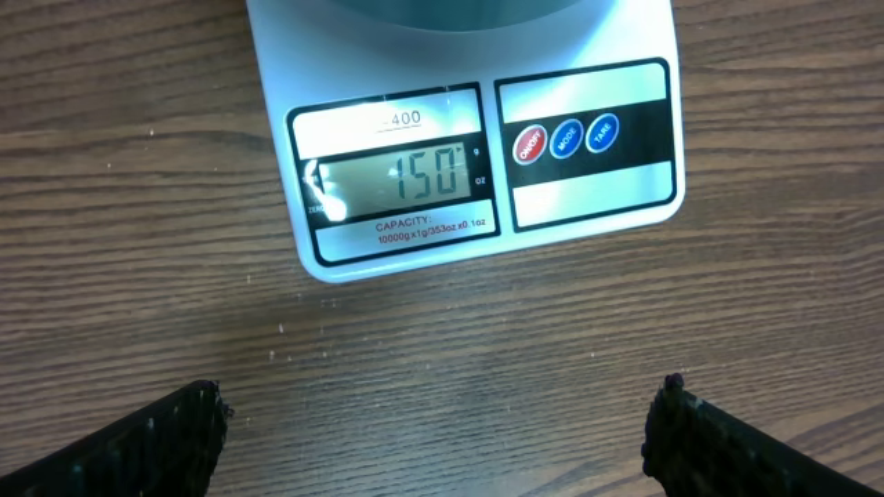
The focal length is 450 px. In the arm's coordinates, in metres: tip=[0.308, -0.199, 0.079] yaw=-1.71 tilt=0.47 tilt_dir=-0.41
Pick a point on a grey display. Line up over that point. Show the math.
Grey display: pixel (394, 176)
Where the gripper would land: (411, 332)
Offset right in the image ≈ -0.008 m
Offset up in the image ≈ 0.059 m
Image right, in the arm's axes = (cos(yaw), sin(yaw)) = (cos(-1.71), sin(-1.71)) = (-0.139, -0.990)
Image up, in the arm's axes = (-sin(yaw), cos(yaw)) = (0.990, -0.139)
Move = offset right * image right + offset up * image up = -0.008 * (-0.139, -0.990) + 0.059 * (0.990, -0.139) = (0.060, 0.000) m
Target = tip + move = (0.308, -0.199) + (0.060, 0.000) = (0.368, -0.199) m
Length of the move = sqrt(0.060^2 + 0.000^2) = 0.060 m
Already lined up (within 0.02 m)? 0.060 >= 0.02, so no
